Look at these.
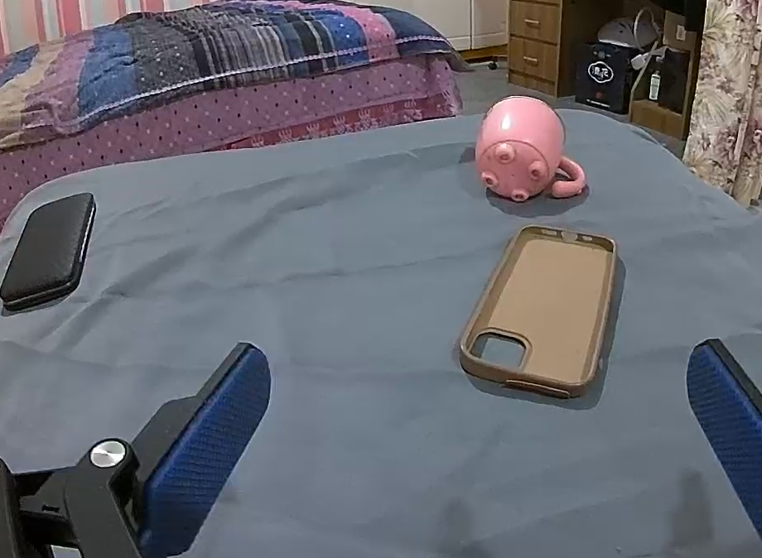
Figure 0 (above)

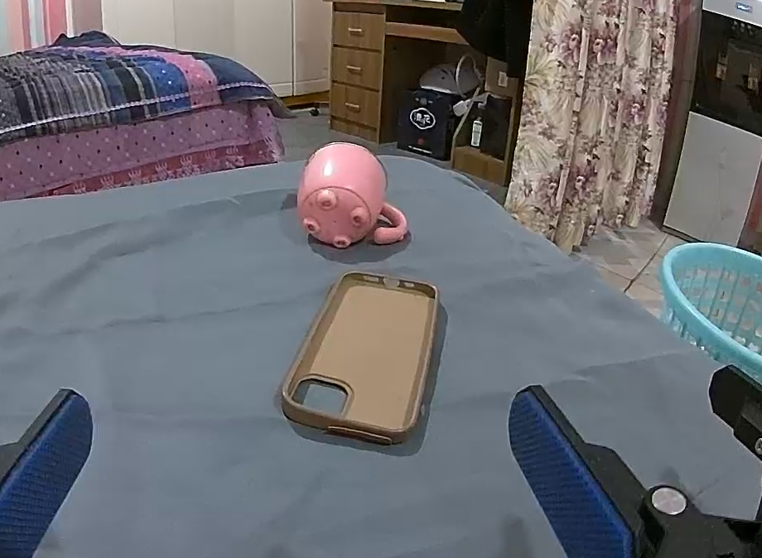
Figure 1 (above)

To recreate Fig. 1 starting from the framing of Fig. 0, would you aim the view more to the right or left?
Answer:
right
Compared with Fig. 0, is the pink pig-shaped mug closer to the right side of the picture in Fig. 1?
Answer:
no
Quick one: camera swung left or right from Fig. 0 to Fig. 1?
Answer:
right
